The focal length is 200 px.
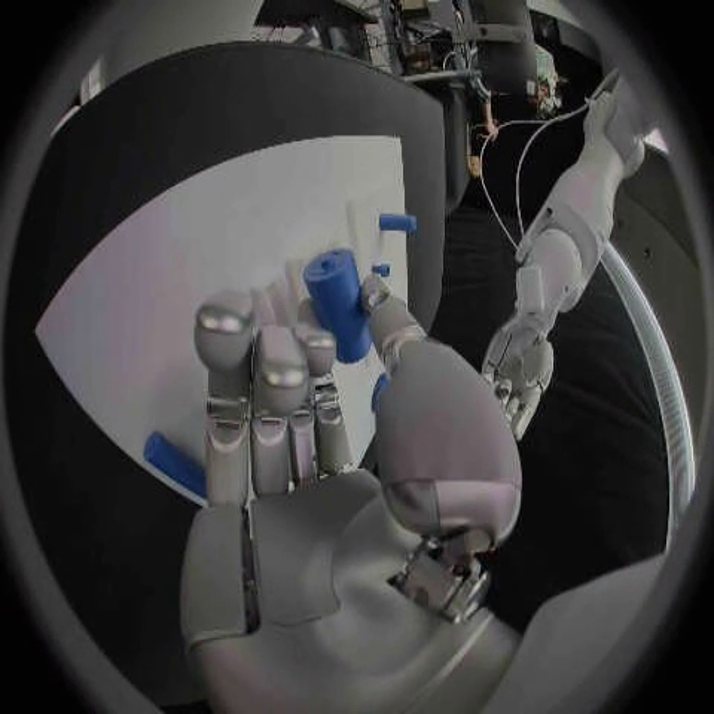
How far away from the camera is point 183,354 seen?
91mm

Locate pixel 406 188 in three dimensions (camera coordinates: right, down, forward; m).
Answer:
(0.091, -0.222, 0.277)

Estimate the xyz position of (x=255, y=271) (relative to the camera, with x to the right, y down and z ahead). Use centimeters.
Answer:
(-6.4, -4.5, 11.9)

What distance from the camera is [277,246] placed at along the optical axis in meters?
0.13

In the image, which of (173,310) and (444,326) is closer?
(173,310)

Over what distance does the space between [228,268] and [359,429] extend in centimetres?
27.2

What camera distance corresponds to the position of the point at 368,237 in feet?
0.69

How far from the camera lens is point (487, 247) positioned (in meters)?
1.58

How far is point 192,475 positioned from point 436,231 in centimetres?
63.6

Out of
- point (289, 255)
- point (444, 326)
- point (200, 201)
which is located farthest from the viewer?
point (444, 326)

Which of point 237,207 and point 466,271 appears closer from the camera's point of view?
point 237,207

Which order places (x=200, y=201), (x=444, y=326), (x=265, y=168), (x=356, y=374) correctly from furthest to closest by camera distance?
1. (x=444, y=326)
2. (x=356, y=374)
3. (x=265, y=168)
4. (x=200, y=201)

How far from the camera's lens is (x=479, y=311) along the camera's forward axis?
3.783 ft

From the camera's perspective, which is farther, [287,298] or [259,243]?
[287,298]

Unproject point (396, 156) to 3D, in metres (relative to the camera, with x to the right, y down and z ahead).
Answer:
(0.065, -0.231, 0.230)

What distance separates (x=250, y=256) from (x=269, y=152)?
6.0 centimetres

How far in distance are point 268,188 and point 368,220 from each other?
12.7cm

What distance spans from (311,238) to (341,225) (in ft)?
0.13

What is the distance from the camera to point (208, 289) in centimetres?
9.7

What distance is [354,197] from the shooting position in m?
0.18

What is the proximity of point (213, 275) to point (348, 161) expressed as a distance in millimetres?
153

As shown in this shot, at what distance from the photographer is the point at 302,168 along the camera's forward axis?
0.12 metres

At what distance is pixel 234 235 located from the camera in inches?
3.97
